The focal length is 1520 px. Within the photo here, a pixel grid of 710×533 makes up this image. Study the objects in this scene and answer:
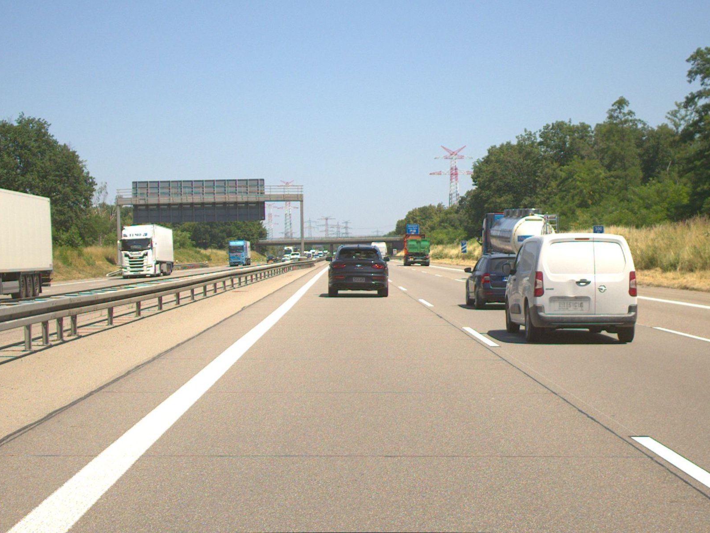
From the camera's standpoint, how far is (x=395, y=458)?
11.2 metres

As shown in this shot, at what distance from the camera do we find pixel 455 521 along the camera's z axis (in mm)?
8536

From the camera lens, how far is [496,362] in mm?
20439

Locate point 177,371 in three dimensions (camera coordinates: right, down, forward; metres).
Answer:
(-2.21, 1.30, 19.00)

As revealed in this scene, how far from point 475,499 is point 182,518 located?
1.87m

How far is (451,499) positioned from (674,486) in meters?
1.60

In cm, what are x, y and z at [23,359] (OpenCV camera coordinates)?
(-458, 128, 2102)

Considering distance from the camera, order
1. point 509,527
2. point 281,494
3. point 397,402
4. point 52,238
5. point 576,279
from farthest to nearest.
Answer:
point 52,238 > point 576,279 > point 397,402 > point 281,494 > point 509,527

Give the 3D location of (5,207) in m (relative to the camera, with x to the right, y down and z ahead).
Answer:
(-11.65, -1.96, 50.77)

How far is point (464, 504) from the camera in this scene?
29.9 ft

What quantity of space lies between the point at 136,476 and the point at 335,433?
2768 mm

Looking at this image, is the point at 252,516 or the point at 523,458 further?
the point at 523,458

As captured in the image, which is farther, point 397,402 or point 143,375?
point 143,375

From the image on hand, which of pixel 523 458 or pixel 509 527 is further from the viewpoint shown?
pixel 523 458

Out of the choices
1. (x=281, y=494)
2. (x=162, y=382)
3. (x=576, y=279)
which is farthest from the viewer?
(x=576, y=279)

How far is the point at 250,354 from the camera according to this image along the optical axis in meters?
22.0

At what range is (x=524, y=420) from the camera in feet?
44.9

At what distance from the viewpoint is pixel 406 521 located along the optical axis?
8551 millimetres

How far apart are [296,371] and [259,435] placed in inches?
264

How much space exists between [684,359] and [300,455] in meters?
11.0

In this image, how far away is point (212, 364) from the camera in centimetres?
2002

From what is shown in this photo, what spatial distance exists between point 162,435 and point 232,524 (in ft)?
13.3

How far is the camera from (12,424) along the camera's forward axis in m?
13.1
